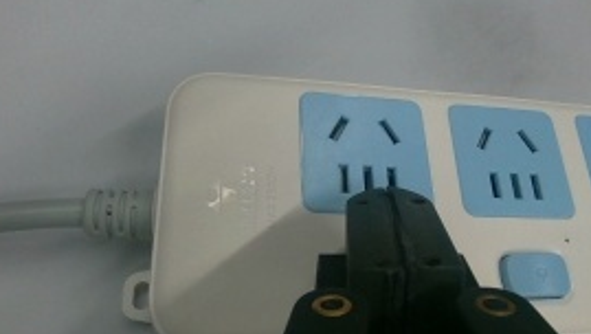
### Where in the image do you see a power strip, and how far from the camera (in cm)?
[227, 275], 11 cm

